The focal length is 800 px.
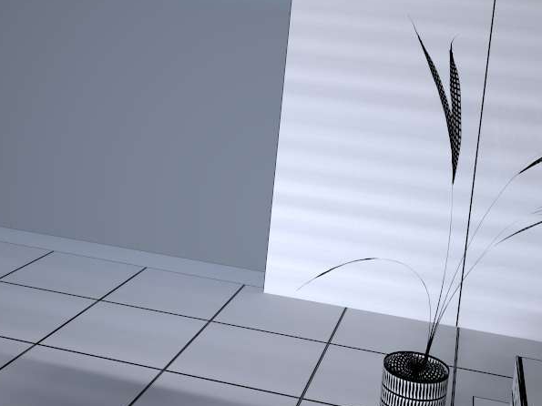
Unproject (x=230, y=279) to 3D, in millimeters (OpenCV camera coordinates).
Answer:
(-230, 436, 4784)

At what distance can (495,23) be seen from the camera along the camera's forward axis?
3993mm

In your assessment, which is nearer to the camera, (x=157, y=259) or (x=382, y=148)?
(x=382, y=148)

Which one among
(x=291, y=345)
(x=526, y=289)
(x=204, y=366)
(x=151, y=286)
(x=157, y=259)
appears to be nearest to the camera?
(x=204, y=366)

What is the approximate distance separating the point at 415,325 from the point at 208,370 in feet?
4.14

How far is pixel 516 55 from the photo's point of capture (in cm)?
400

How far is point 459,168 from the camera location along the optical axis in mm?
4194

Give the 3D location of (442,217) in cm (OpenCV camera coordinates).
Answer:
(90, 7, 427)

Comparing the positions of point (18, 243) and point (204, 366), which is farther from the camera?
point (18, 243)

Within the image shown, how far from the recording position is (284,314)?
14.2 ft

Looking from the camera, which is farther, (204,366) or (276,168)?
(276,168)

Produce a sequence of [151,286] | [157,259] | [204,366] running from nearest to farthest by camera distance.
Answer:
1. [204,366]
2. [151,286]
3. [157,259]

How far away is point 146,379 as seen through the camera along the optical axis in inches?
137

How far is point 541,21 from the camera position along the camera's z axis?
3.94 m

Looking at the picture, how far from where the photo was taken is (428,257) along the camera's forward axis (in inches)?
171

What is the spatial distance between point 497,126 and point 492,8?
61 centimetres

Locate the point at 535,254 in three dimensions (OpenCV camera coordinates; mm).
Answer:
(1362, 261, 4186)

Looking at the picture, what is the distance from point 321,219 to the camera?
444 centimetres

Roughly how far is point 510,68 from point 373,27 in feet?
2.41

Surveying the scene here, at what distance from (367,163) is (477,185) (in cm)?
59

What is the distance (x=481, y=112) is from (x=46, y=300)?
2.42 m

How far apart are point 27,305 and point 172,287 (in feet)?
2.60

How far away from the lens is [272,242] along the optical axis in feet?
14.9
